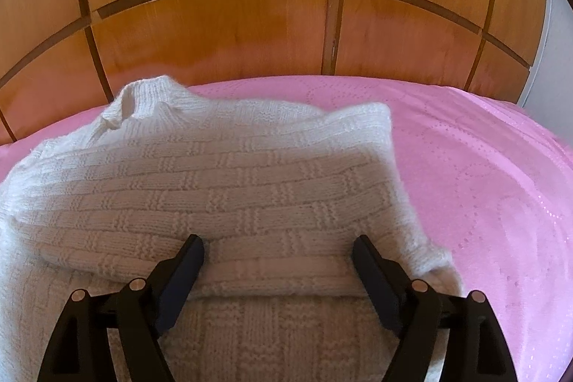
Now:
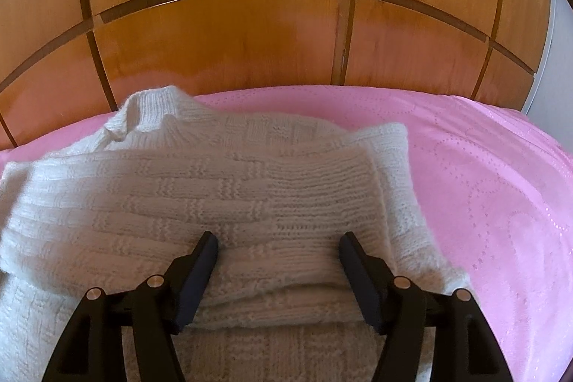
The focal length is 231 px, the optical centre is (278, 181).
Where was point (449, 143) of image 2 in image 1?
[437, 129]
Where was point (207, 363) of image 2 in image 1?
[185, 325]
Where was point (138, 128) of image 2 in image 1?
[132, 116]
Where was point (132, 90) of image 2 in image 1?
[128, 81]
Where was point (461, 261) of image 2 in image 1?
[445, 239]
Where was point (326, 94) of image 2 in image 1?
[315, 82]
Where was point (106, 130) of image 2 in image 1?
[102, 119]
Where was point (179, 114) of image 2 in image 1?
[171, 102]
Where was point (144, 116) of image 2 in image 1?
[138, 105]
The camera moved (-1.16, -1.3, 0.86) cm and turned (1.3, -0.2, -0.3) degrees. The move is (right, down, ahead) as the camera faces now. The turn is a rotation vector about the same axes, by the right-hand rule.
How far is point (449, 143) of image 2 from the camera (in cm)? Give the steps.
Match in image 1: (437, 129)
Lens distortion: too large to triangulate
Depth ≈ 24.0 cm
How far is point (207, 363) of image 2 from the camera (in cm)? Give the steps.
Match in image 1: (185, 325)
Lens distortion: too large to triangulate
Depth ≈ 7.6 cm
